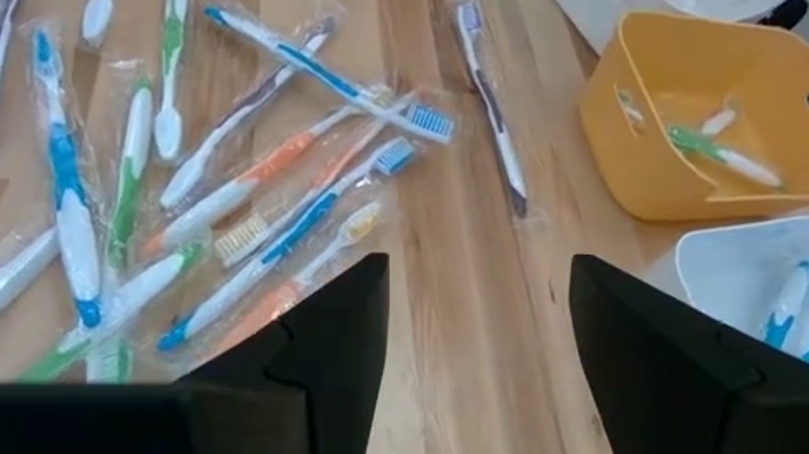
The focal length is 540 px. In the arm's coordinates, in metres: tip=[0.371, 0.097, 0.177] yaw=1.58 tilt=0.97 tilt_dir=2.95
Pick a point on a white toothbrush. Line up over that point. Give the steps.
White toothbrush: at (75, 231)
Going straight down, the gripper lands at: (339, 427)
Error right in the picture ≈ -0.133 m
Error up in the picture ≈ 0.072 m
Picture right, in the arm's axes = (cos(yaw), sin(yaw)) = (cos(1.58), sin(1.58)) = (-0.009, 1.000)
Picture up, in the arm's axes = (-sin(yaw), cos(yaw)) = (-1.000, -0.009)
Move = error right × picture right + error up × picture up = -0.133 × (-0.009, 1.000) + 0.072 × (-1.000, -0.009) = (-0.071, -0.134) m
New position = tip + move = (0.371, 0.097) + (-0.071, -0.134) = (0.300, -0.037) m
Distance to move = √((-0.071)² + (-0.134)²) = 0.152 m
Lined up to begin with (within 0.02 m)? 0.152 ≥ 0.02, so no
